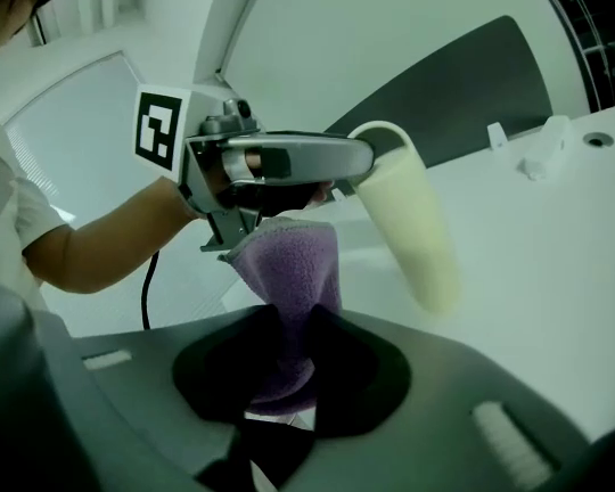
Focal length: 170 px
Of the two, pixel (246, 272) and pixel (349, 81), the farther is pixel (349, 81).
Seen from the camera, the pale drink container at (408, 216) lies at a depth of 11.4 centimetres.
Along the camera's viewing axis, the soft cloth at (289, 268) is 9.9 centimetres out.
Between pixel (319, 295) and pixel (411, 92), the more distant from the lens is pixel (411, 92).
